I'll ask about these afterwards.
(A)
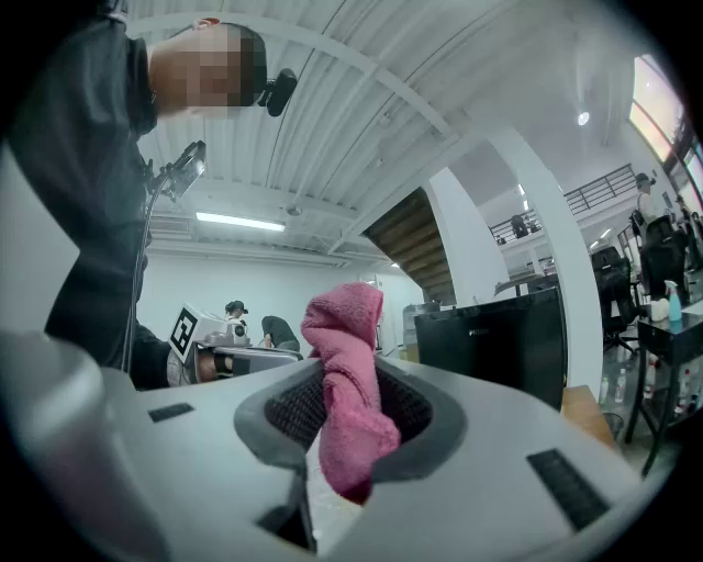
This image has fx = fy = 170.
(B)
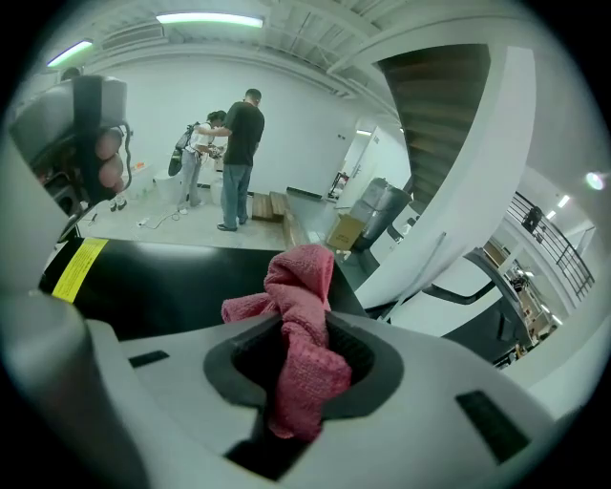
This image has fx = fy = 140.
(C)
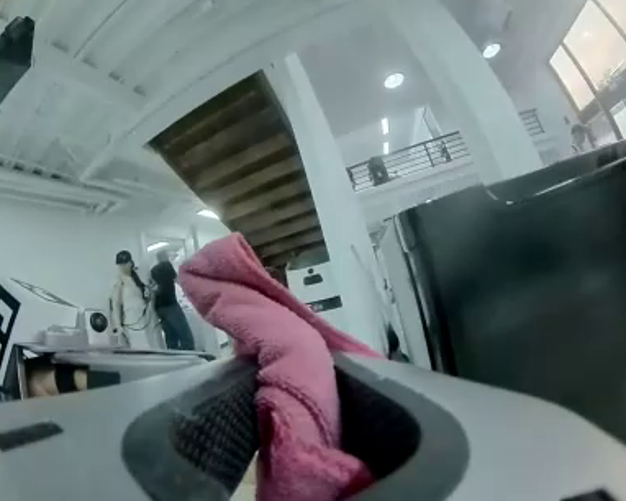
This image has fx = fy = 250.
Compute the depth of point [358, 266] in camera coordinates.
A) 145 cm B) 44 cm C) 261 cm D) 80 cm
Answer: A) 145 cm
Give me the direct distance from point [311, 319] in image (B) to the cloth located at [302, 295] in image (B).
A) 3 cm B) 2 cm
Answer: B) 2 cm
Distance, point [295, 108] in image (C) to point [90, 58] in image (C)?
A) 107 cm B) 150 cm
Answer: B) 150 cm
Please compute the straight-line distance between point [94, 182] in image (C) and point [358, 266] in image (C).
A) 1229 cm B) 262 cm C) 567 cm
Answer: B) 262 cm
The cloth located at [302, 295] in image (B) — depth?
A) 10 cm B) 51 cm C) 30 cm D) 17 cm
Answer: A) 10 cm
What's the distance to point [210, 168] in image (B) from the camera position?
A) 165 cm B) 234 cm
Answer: B) 234 cm
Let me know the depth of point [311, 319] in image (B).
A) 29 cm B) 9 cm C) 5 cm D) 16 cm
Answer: B) 9 cm
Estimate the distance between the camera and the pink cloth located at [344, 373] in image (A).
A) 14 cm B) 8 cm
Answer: B) 8 cm
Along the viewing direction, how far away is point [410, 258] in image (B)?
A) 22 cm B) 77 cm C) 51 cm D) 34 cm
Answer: B) 77 cm
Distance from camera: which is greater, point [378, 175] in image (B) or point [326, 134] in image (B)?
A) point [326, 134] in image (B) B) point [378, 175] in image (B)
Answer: B) point [378, 175] in image (B)
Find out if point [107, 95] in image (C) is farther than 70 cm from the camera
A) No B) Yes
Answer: B) Yes
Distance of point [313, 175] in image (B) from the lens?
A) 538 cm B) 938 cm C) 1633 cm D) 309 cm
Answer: D) 309 cm
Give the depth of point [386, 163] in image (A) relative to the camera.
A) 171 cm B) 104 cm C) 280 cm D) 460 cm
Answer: A) 171 cm
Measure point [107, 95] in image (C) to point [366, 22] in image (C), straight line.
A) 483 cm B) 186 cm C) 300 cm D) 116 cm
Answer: B) 186 cm
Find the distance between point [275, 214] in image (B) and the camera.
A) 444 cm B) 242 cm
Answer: B) 242 cm
